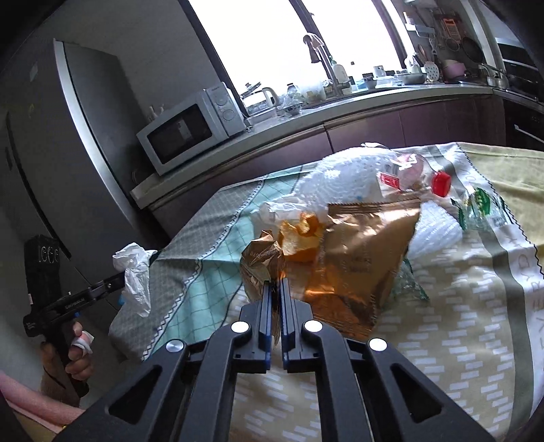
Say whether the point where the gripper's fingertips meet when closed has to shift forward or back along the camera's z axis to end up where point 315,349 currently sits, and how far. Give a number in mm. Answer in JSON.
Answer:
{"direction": "back", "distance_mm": 60}

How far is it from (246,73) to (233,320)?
4.558 ft

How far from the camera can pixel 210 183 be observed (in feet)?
2.290

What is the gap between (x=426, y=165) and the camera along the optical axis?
8.94 inches

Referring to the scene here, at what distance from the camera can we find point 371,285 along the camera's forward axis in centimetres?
13.1

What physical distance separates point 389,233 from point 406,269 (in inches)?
2.01

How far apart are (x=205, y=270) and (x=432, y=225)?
276 mm

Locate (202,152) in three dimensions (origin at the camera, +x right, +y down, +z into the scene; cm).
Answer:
(-30.7, -36.4, 82.4)

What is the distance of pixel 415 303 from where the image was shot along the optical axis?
0.429 ft

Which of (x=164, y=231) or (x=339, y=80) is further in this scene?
(x=339, y=80)

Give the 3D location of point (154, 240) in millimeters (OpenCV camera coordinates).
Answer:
(-479, 18, 746)

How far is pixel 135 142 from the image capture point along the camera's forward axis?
2.591ft

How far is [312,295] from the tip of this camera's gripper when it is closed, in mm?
34

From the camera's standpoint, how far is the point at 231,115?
2.483ft

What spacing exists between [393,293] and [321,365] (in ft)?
0.388

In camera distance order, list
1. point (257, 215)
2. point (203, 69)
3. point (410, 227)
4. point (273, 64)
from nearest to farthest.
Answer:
point (410, 227), point (257, 215), point (203, 69), point (273, 64)

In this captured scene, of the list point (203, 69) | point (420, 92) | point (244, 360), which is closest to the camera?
point (244, 360)

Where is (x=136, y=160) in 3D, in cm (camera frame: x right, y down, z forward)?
(-63.0, -34.7, 77.0)

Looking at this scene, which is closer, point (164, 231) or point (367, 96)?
point (367, 96)

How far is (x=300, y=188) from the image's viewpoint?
215mm

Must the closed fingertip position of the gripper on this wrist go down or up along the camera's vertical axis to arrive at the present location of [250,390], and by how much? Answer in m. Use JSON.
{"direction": "down", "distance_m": 0.085}

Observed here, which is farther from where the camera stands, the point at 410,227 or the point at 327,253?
the point at 327,253

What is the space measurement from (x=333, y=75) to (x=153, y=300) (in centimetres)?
131.9

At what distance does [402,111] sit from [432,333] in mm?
862

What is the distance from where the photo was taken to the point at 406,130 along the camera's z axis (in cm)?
65.3

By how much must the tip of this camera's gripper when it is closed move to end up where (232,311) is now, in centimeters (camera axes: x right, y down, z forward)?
(-4.3, 4.2, 7.5)

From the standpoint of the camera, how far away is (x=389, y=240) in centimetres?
13.0
